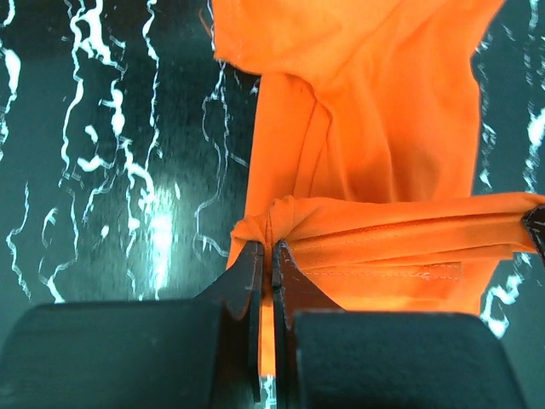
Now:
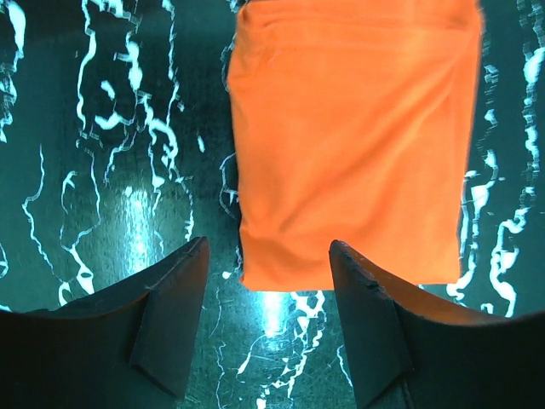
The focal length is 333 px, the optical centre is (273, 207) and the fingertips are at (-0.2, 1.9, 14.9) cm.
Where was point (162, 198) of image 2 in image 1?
[136, 240]
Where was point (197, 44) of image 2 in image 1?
[179, 93]
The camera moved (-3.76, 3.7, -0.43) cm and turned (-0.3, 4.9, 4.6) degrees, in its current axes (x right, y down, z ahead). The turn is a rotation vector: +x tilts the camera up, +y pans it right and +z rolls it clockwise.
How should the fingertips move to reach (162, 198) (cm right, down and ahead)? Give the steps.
Match in image 1: (136, 240)
Lens distortion: small
Corrected for the turn = (136, 240) rotated by (0.3, -4.9, -4.6) degrees = (105, 252)
Shift in x = 105 - 162 = -57 px
Pixels from centre = 105 - 273 = -168 px
Depth = (focal length * move right - pixels from centre * move ahead) / shift = (333 * (-3.76) - (-168) * (-0.43)) / (-57) = (-1252.08 - 72.24) / (-57) = -1324.32 / (-57) = 23.2 cm
Right of the camera = (x - centre x) * depth / focal length = (162 - 273) * 23.2 / 333 = -7.7 cm
Down from the camera = (y - centre y) * depth / focal length = (198 - 207) * 23.2 / 333 = -0.6 cm
From the fingertips = (right, down, depth) - fingertips = (-7.7, -0.6, 23.2) - (-0.2, 1.9, 14.9) = (-7.5, -2.5, 8.3) cm
Is that point where the fingertips would close? no
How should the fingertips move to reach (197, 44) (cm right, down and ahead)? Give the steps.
Match in image 1: (179, 93)
Lens distortion: small
Corrected for the turn = (179, 93) rotated by (0.3, -4.9, -4.6) degrees = (138, 97)
Shift in x = 138 - 197 = -59 px
Pixels from centre = 138 - 273 = -135 px
Depth = (focal length * move right - pixels from centre * move ahead) / shift = (333 * (-3.76) - (-135) * (-0.43)) / (-59) = (-1252.08 - 58.05) / (-59) = -1310.13 / (-59) = 22.2 cm
Right of the camera: about -5.2 cm
Down from the camera: about -11.0 cm
From the fingertips = (right, down, depth) - fingertips = (-5.2, -11.0, 22.2) - (-0.2, 1.9, 14.9) = (-5.0, -12.9, 7.3) cm
Is that point where the fingertips would close? no
